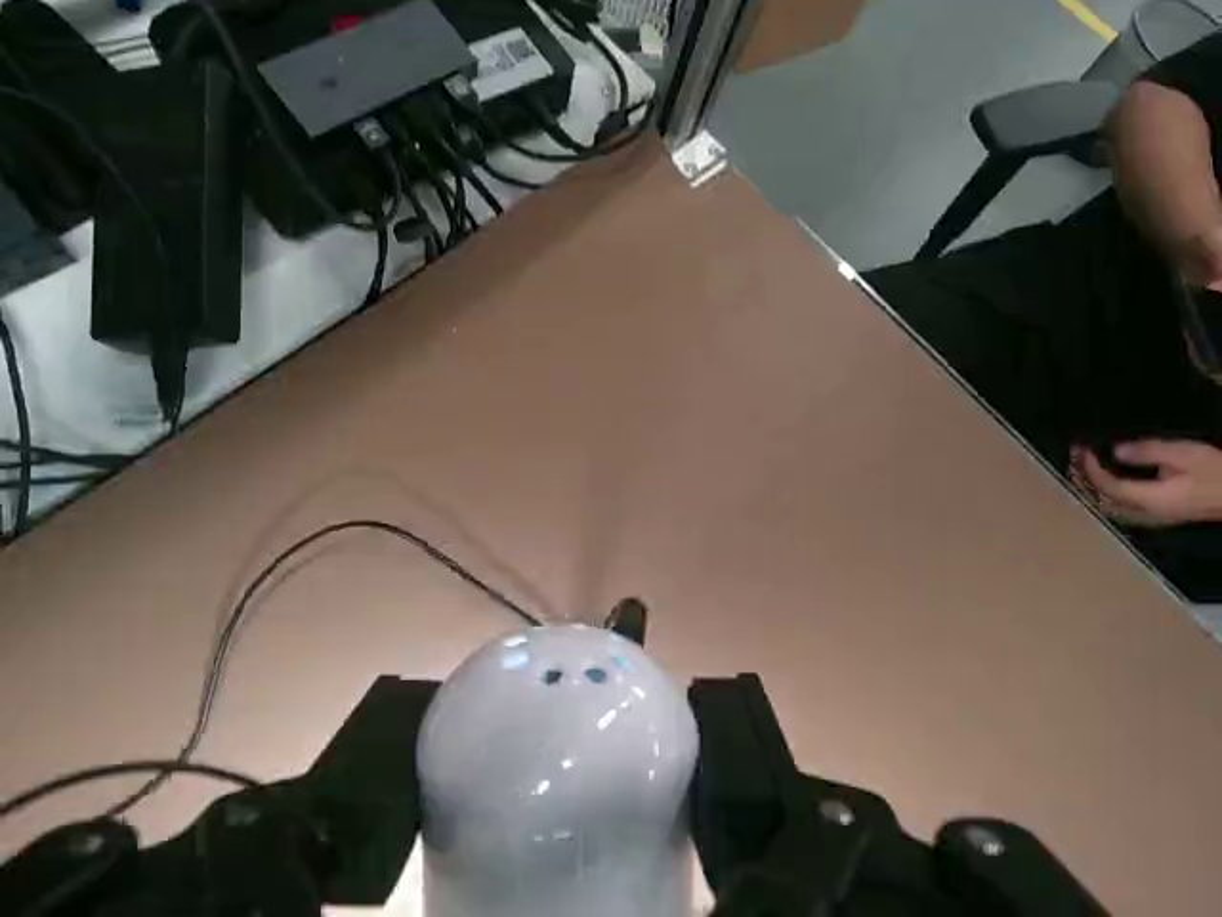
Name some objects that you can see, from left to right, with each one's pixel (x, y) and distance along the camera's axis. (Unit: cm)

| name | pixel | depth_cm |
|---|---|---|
| black power adapter | [44, 56] | 55.8 |
| black power adapter | [168, 245] | 46.2 |
| office chair | [1018, 127] | 79.5 |

